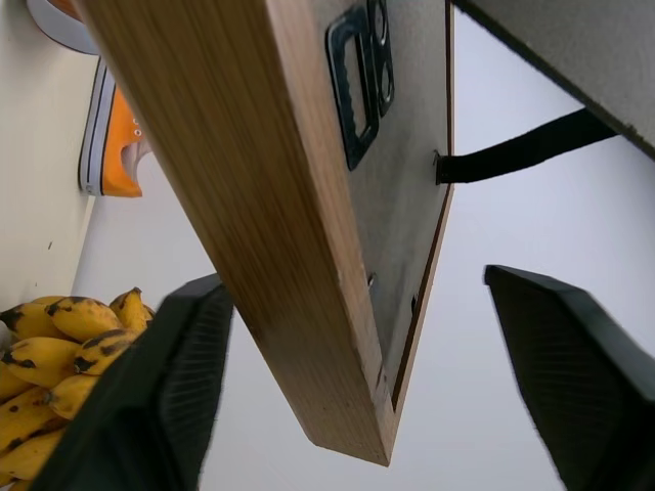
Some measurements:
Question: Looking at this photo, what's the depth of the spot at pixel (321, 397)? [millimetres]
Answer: 102 millimetres

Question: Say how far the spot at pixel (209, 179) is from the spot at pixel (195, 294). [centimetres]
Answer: 2.6 centimetres

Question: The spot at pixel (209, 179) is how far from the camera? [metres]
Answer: 0.064 metres

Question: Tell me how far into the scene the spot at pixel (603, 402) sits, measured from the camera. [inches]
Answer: 2.5 inches

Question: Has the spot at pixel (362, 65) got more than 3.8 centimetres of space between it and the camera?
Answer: yes

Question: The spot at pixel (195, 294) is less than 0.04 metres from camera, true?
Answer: no

